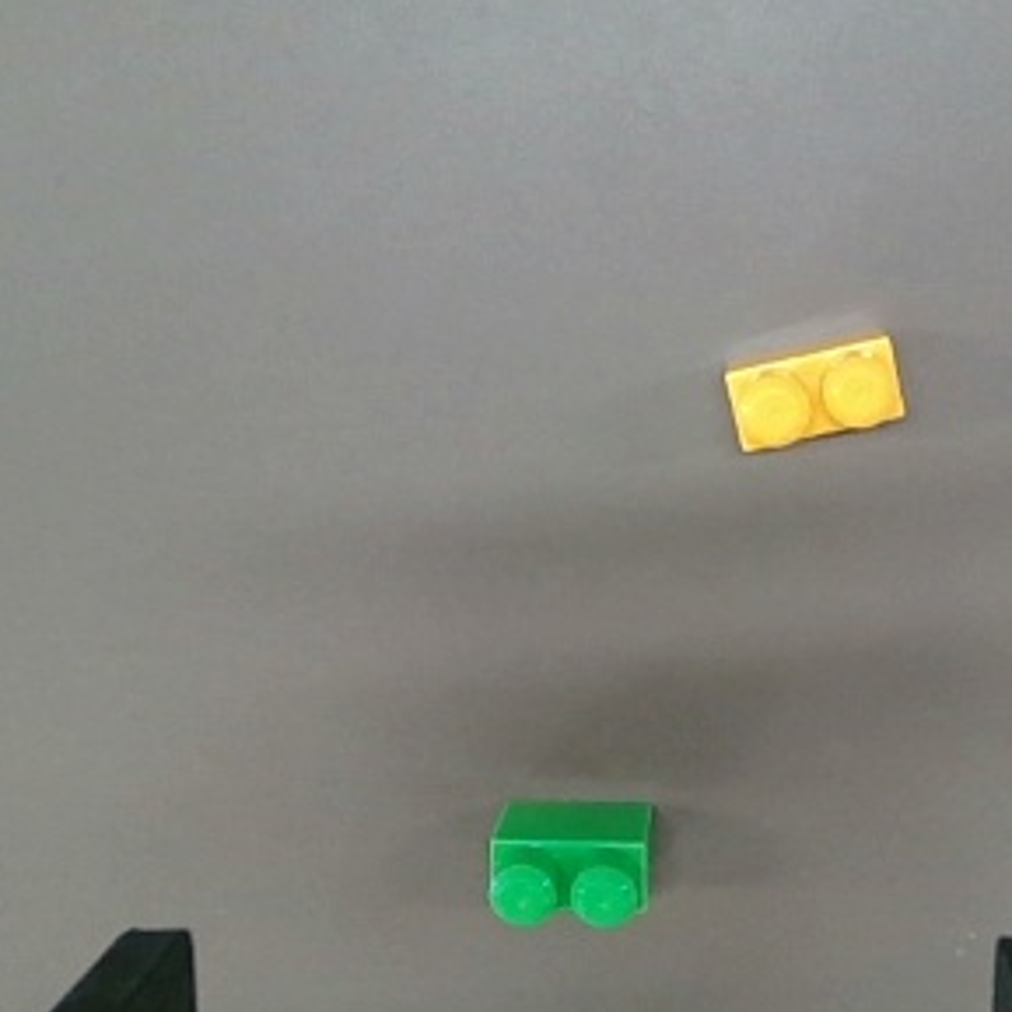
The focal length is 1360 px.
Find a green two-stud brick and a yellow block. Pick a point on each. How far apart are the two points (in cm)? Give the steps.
Green two-stud brick: pixel (579, 859), depth ≈ 53.5 cm
Yellow block: pixel (828, 390), depth ≈ 49.1 cm
Gap across the image ≈ 20.5 cm
Depth gap = 53.5 − 49.1 = 4.4 cm
Total distance = √(gap across the image² + depth gap²) = √(20.5² + 4.4²) = 21.0 cm
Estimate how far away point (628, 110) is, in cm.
52.0
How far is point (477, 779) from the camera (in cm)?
57.1
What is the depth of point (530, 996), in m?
0.589
